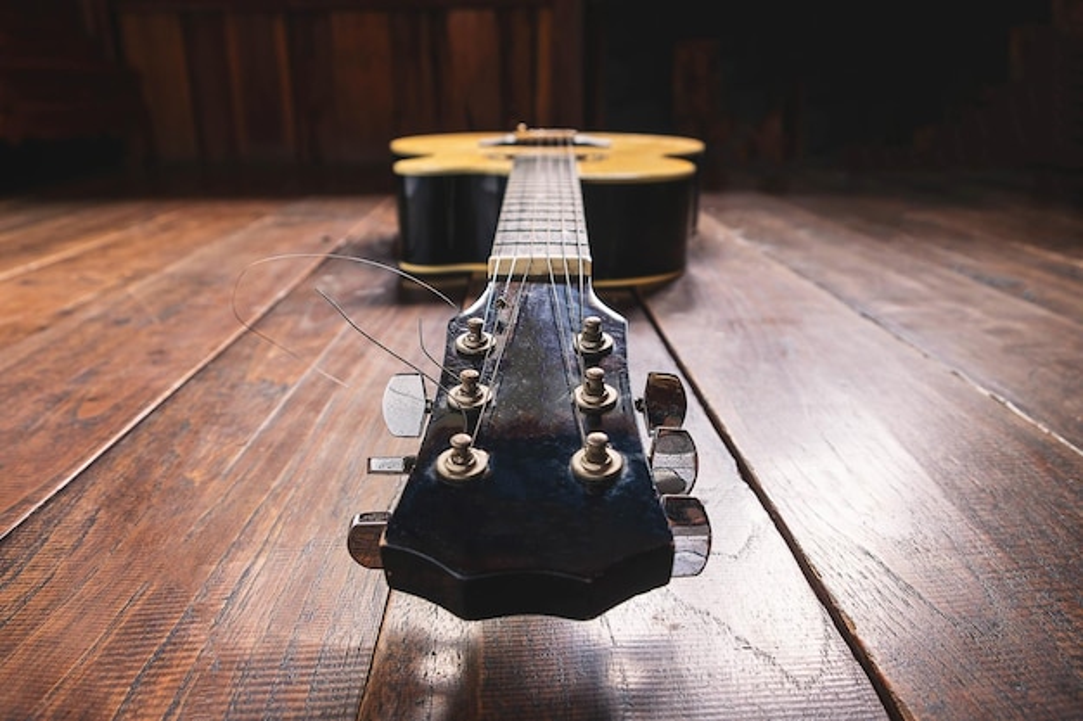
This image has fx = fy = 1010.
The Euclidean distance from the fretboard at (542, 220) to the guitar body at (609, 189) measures 32 cm.
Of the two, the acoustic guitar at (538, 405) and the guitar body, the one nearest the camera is the acoustic guitar.
